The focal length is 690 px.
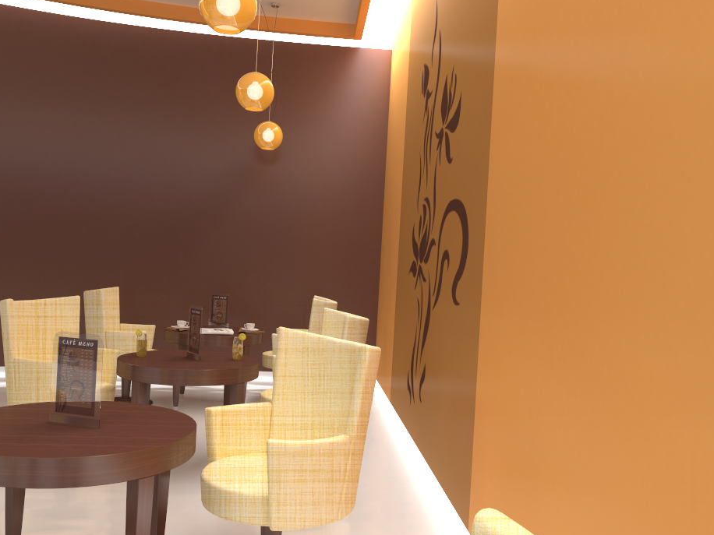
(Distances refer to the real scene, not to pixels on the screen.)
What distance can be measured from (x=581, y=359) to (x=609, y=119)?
69 centimetres

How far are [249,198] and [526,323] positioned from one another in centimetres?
554

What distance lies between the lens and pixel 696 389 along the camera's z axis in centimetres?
144

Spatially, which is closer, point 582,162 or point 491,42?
point 582,162

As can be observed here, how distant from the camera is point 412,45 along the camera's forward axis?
6.13 meters

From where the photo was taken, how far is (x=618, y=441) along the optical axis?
69.7 inches

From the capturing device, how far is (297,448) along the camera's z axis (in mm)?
2437

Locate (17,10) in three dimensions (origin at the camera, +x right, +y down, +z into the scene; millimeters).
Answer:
(-3479, -2636, 7056)

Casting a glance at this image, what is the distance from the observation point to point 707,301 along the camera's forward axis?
1.42 metres

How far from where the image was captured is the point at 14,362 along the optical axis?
13.1 ft

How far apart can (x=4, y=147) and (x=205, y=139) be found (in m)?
2.03

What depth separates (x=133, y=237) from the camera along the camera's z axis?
7.46 meters

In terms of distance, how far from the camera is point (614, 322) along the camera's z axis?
6.02 feet

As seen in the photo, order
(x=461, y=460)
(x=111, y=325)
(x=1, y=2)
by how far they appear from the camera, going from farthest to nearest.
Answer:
(x=1, y=2) → (x=111, y=325) → (x=461, y=460)

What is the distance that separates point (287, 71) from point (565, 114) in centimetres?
590

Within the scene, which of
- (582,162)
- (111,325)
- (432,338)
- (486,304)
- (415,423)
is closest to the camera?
(582,162)

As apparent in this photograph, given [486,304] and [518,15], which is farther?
[486,304]

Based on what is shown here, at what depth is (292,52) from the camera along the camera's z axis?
775cm

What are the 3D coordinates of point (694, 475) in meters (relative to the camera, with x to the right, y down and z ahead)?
(0.69, 0.43, 1.43)

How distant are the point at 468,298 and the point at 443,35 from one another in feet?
6.73

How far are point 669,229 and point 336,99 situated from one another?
654 cm

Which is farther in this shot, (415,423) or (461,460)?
(415,423)

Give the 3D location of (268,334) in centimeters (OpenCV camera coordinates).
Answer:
(-99, 75, 773)
